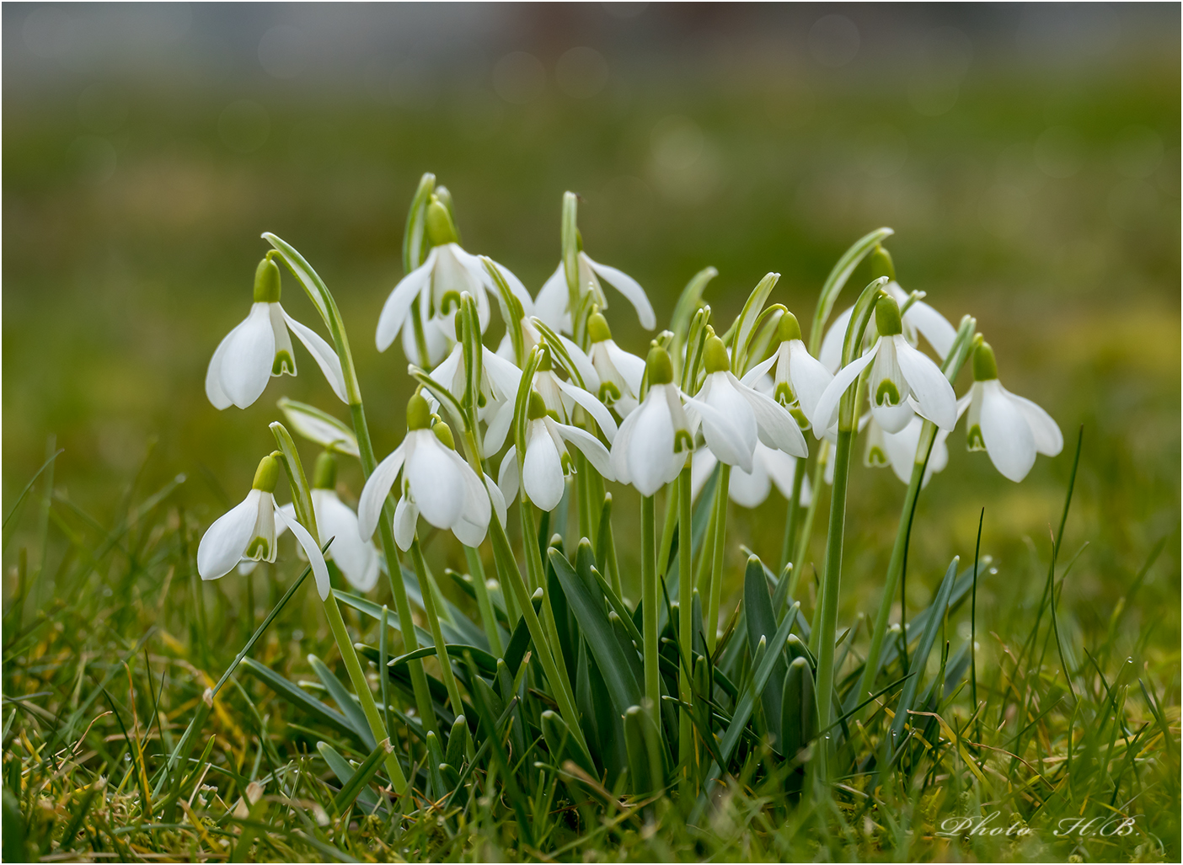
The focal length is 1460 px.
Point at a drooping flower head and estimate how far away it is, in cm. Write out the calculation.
Location: (426, 484)
Edges: (407, 403), (468, 546)
Apparent size = √((468 - 407)² + (546 - 403)²) = 155 px
Actual size ≈ 3.1 cm
Distance = focal length · actual size / apparent size = 1460 · 3.1 / 155 = 29.2 cm
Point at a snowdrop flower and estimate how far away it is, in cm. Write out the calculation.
Location: (440, 289)
Edges: (385, 350), (470, 253)
Apparent size = √((470 - 385)² + (350 - 253)²) = 129 px
Actual size ≈ 2.9 cm
Distance = focal length · actual size / apparent size = 1460 · 2.9 / 129 = 32.8 cm
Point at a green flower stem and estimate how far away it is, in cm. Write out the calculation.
Location: (366, 459)
Edges: (270, 232), (433, 725)
Apparent size = √((433 - 270)² + (725 - 232)²) = 519 px
Actual size ≈ 11.0 cm
Distance = focal length · actual size / apparent size = 1460 · 11.0 / 519 = 30.9 cm
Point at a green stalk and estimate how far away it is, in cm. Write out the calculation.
Location: (907, 515)
Edges: (858, 713), (968, 316)
Apparent size = √((968 - 858)² + (713 - 316)²) = 412 px
Actual size ≈ 9.5 cm
Distance = focal length · actual size / apparent size = 1460 · 9.5 / 412 = 33.7 cm
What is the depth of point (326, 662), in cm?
41.9
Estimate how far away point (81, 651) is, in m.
0.402
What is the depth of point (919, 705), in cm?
34.3
